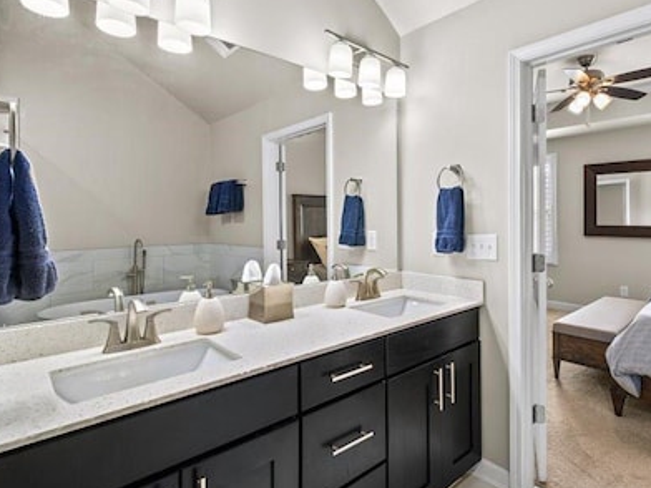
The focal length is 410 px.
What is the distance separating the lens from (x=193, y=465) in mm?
1167

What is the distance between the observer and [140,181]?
1631 mm

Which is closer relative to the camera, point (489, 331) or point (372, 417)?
point (372, 417)

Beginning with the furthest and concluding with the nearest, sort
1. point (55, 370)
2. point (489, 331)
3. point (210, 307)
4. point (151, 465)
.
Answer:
point (489, 331) > point (210, 307) > point (55, 370) > point (151, 465)

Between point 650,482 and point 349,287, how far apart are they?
1.71m

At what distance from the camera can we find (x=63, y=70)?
4.83 ft

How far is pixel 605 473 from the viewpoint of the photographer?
190 cm

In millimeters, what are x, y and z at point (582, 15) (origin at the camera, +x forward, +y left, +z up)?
(1473, -1055, 941)

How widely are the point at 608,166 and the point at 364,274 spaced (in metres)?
4.05

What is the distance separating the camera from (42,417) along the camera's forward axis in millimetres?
1055

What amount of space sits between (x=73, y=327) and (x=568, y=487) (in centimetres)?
214

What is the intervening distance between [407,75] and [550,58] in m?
0.82

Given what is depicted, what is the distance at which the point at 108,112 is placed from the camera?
1.55 m

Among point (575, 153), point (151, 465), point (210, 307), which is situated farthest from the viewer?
point (575, 153)

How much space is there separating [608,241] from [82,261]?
5.22 meters

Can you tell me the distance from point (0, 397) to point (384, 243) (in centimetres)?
163

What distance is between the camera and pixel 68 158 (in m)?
1.50

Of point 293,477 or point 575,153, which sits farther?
point 575,153

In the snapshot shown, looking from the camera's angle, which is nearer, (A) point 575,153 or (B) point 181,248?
(B) point 181,248

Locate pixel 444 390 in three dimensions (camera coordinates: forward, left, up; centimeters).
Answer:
(181, -54, -64)

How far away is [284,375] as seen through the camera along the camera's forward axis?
131cm

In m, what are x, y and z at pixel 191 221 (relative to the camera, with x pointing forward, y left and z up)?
(1.74, 0.49, 0.10)

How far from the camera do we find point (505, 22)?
1747 millimetres
